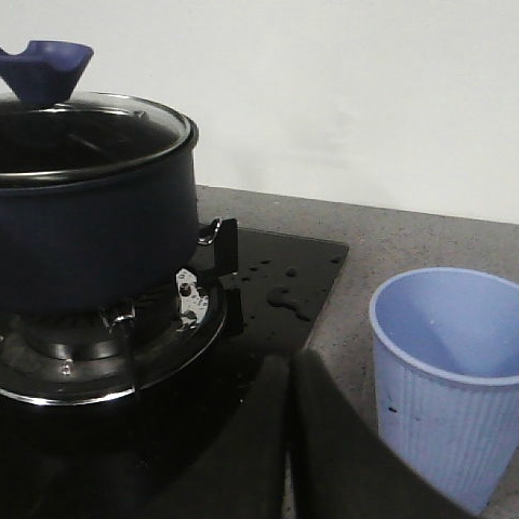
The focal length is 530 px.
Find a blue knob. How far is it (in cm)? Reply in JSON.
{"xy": [37, 70], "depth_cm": 30.7}
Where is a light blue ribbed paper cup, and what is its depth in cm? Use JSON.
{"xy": [464, 378], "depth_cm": 20.8}
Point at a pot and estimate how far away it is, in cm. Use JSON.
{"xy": [65, 231], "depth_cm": 28.6}
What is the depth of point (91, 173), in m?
0.278
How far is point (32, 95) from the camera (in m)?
0.323
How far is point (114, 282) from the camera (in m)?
0.314
